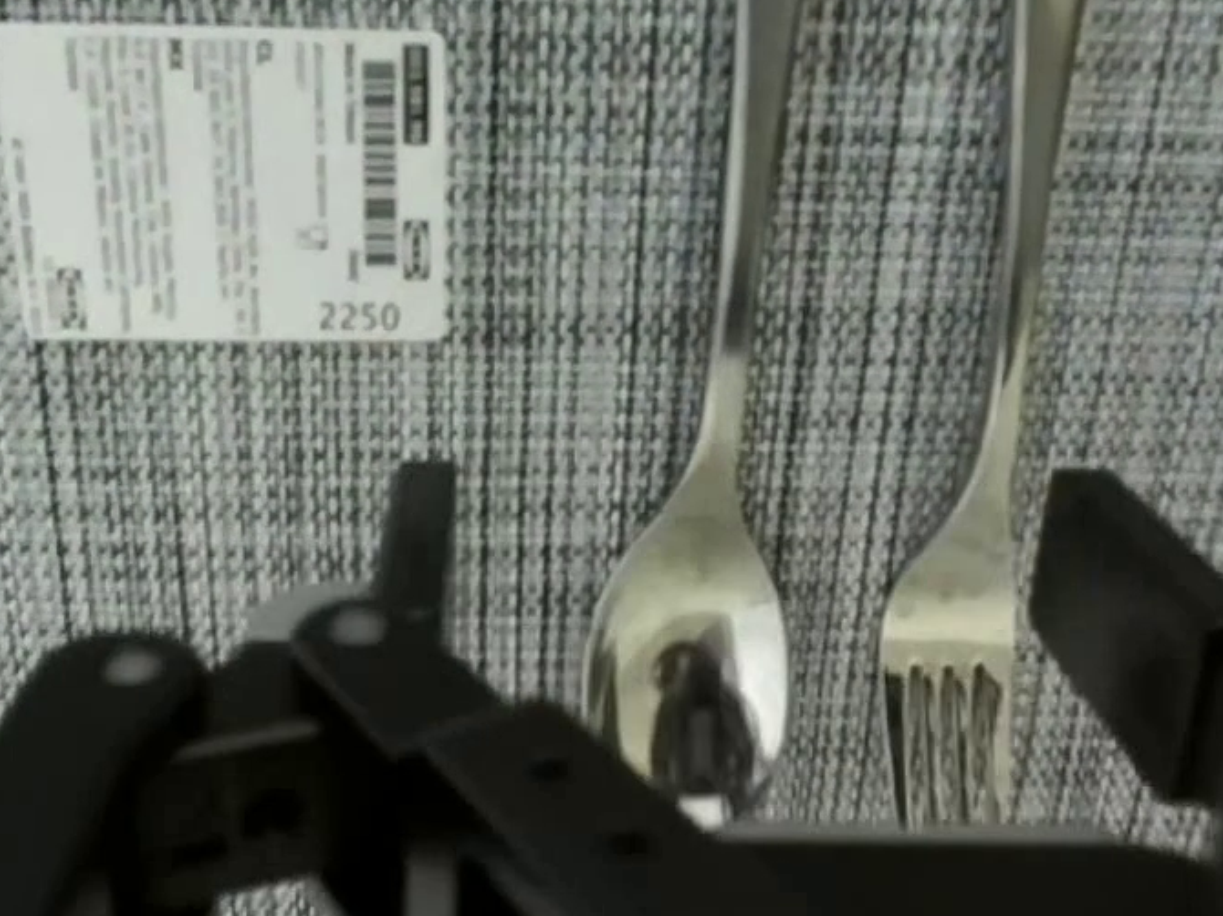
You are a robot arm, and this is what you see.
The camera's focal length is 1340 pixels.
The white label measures six centimetres across.
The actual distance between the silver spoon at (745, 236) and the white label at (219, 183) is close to eight centimetres.
